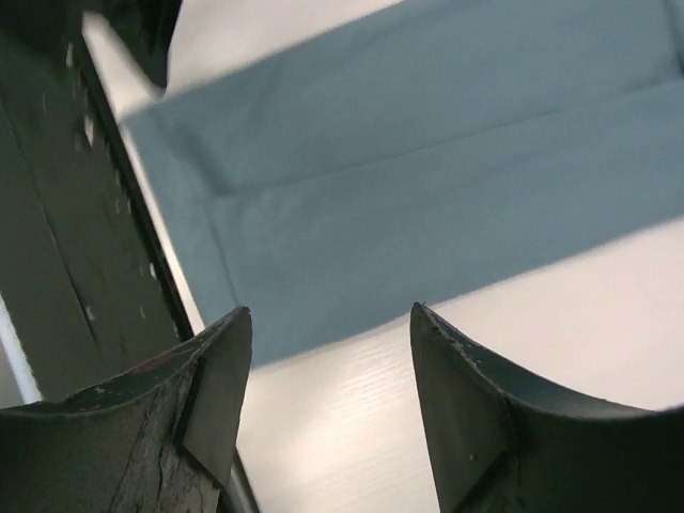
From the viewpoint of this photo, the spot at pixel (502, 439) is 3 inches away.
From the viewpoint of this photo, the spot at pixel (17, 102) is 13 inches away.
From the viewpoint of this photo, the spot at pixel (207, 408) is 4 inches away.
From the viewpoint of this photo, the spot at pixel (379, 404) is 13 inches away.
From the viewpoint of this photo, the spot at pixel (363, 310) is 13 inches away.
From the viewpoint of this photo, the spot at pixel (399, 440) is 13 inches away.
